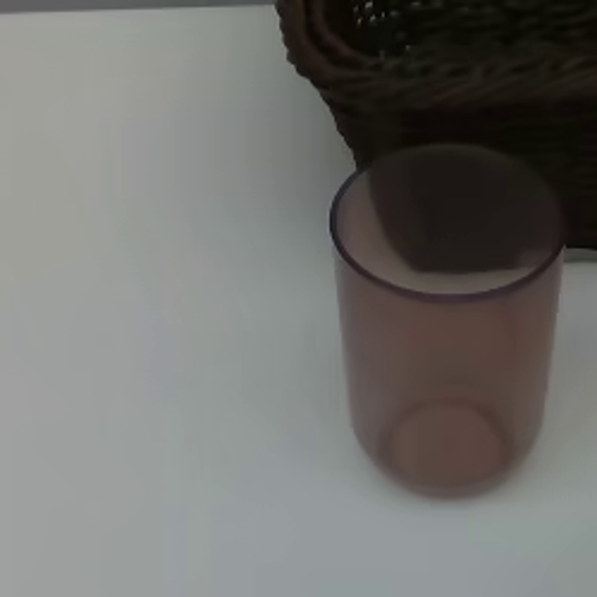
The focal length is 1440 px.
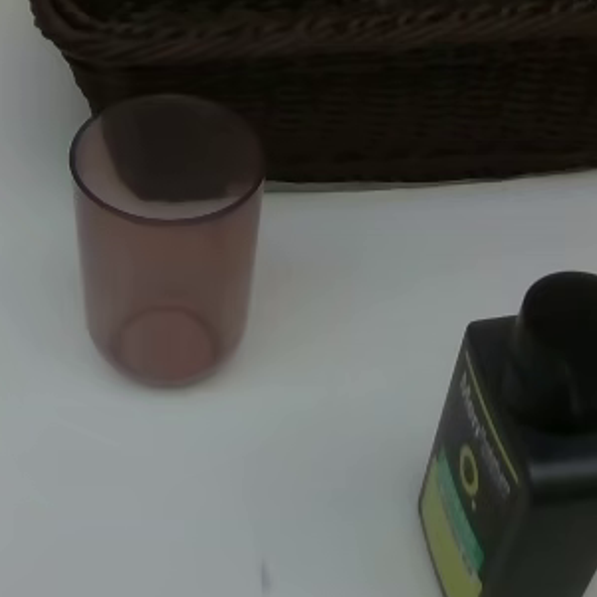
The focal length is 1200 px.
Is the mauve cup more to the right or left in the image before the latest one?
Right.
